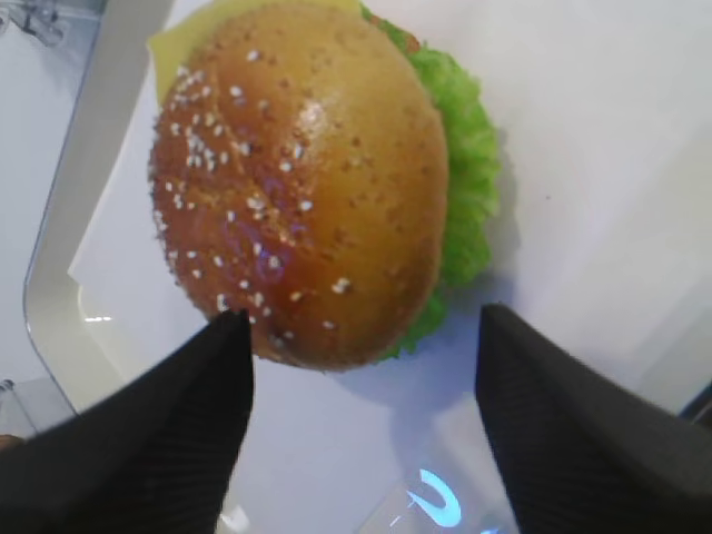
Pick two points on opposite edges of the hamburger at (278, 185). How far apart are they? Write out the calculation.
Actual span ≈ 9.2 cm
Opposite edges: (151, 185), (495, 185)
Apparent span = 495 − 151 = 344 px
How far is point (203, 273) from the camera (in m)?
0.13
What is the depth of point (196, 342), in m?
0.10
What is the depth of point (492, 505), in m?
0.17
